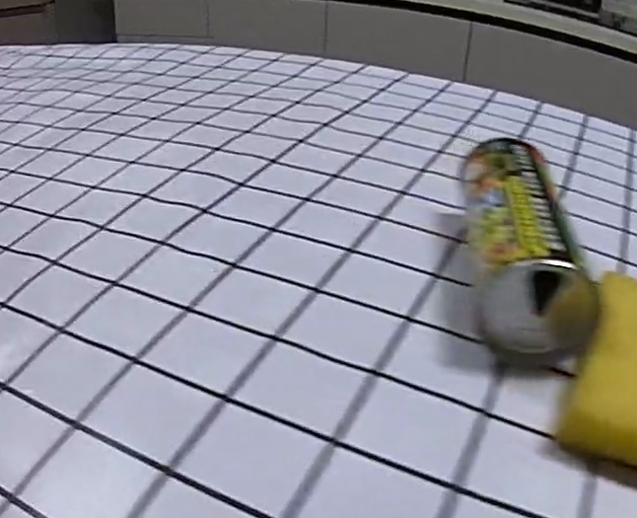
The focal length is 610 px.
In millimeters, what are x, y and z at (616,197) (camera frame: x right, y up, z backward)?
(202, 50, -380)

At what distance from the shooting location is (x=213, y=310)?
26.5 centimetres

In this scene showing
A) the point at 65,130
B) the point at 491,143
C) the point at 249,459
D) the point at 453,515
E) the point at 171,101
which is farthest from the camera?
the point at 171,101

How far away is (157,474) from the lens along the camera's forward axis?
19.1 centimetres

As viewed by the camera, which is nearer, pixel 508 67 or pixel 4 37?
pixel 508 67

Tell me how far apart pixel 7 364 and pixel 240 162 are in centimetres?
20.9

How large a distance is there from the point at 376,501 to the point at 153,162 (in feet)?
0.962

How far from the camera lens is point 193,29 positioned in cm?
194.1

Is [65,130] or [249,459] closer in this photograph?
[249,459]

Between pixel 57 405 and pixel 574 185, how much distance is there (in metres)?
0.346

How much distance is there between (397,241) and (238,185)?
11.2cm

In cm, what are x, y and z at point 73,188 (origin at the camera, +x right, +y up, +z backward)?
(-16.0, 5.2, -37.4)

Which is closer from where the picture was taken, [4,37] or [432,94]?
[432,94]

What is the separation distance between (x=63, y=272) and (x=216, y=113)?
228mm

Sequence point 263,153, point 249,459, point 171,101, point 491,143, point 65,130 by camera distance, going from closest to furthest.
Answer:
point 249,459
point 491,143
point 263,153
point 65,130
point 171,101

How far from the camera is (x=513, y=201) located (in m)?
0.255

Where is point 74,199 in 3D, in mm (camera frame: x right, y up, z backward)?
(-154, 43, -361)

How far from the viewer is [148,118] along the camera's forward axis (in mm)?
475

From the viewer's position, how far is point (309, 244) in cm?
31.0

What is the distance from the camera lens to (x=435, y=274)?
0.288 m

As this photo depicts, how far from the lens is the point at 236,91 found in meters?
0.531

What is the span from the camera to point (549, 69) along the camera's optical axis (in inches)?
59.10

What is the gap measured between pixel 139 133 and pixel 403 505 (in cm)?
36.1
